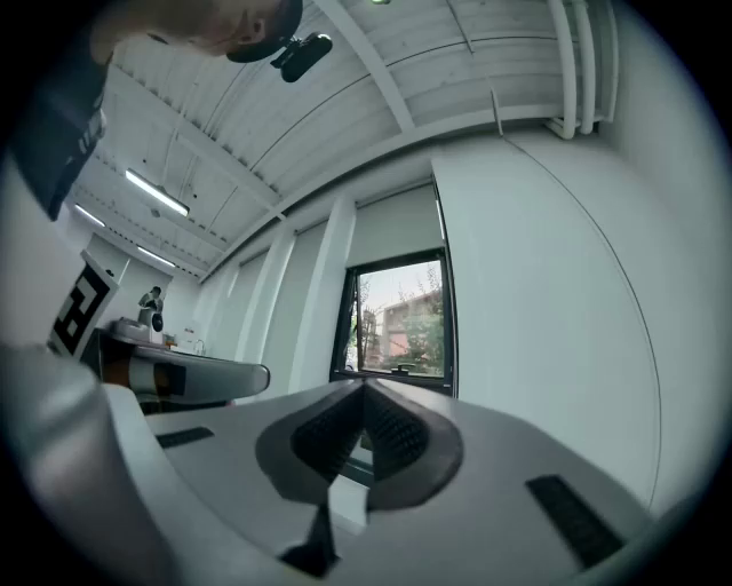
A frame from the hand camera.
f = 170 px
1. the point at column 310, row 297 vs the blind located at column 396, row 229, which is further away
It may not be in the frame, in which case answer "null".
The blind located at column 396, row 229.
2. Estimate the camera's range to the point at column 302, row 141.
1219 millimeters.
